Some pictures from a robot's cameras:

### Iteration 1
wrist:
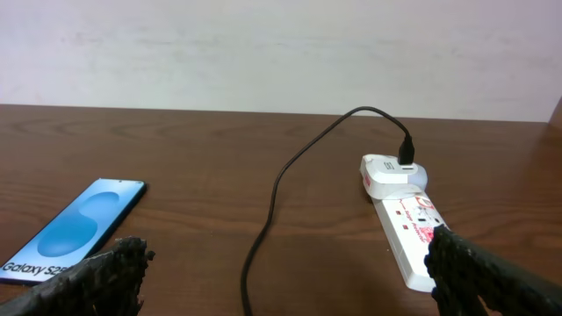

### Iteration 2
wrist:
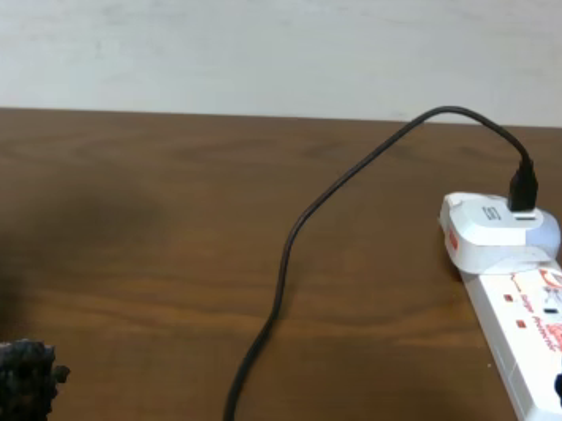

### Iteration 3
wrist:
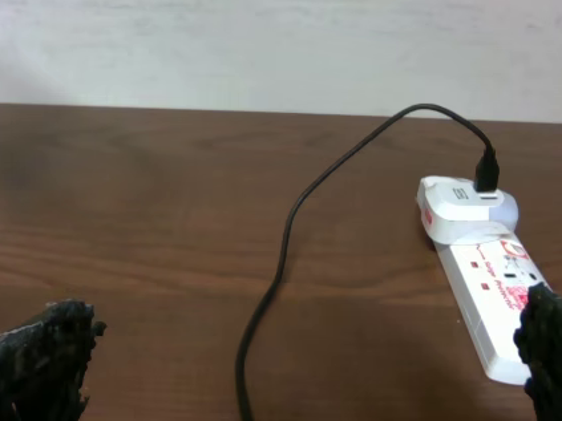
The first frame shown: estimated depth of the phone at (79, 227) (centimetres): 31
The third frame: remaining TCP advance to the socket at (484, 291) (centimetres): 16
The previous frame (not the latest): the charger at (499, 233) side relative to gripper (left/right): right
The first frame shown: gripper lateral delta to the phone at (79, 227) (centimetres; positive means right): -22
